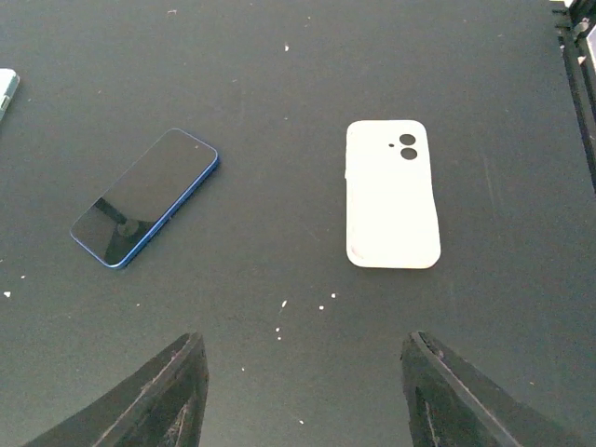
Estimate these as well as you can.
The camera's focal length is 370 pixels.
1. Tell which is farther away: point <414, 100> or point <172, 430>. Answer in a sentence.
Point <414, 100> sits farther back.
2. Depth of point <137, 22> from the viewer (cm)? Answer in a sentence.
Its depth is about 47.9 centimeters.
3. Is point <380, 38> nearer than 31 centimeters to the camera or not?
No
4. What's the 3D distance point <137, 22> to point <414, 100> (cm)? Tell me briefly.
Approximately 37.5 centimeters.
5. Quick one: depth of point <188, 167> (cm)? Tell me briefly.
35.9 centimeters.
6. please estimate depth for point <399, 150>
Measure in cm. Tell me briefly.
Roughly 34.8 centimeters from the viewpoint.
